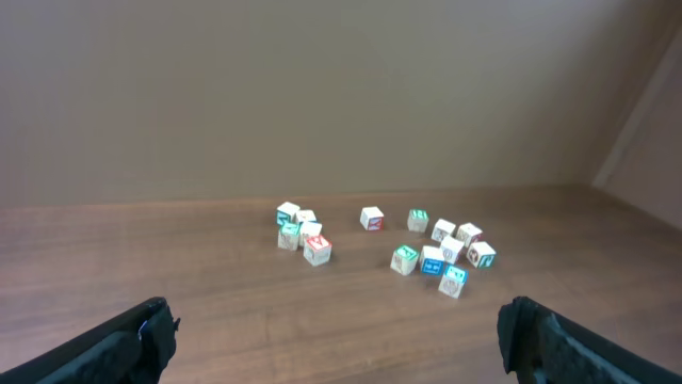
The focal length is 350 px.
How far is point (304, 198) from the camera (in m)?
0.673
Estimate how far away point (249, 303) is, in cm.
43.1
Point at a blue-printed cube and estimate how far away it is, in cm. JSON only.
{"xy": [432, 260], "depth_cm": 51.6}
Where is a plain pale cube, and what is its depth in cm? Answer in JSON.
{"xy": [403, 262], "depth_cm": 51.2}
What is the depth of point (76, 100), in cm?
48.8
